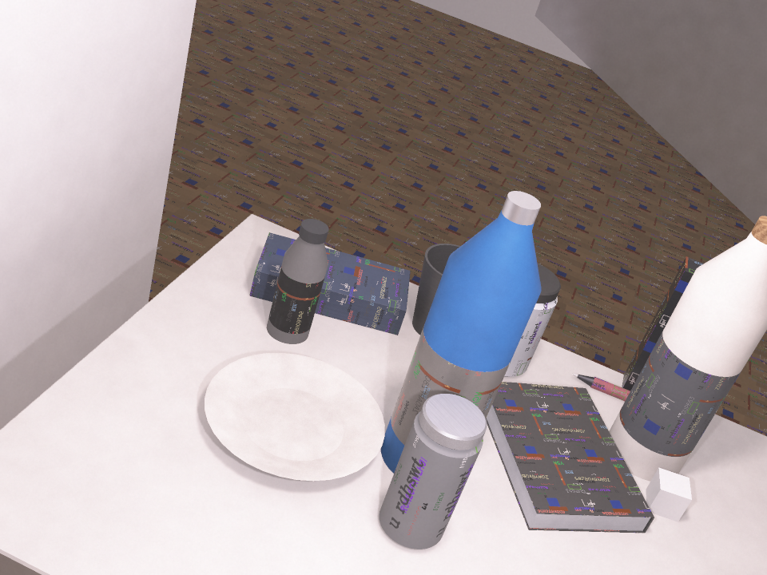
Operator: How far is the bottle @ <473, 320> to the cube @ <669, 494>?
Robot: 325 millimetres
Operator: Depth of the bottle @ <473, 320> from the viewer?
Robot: 832 millimetres
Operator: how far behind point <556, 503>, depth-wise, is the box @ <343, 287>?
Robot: 188 millimetres
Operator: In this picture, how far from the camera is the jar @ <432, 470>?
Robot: 815 millimetres
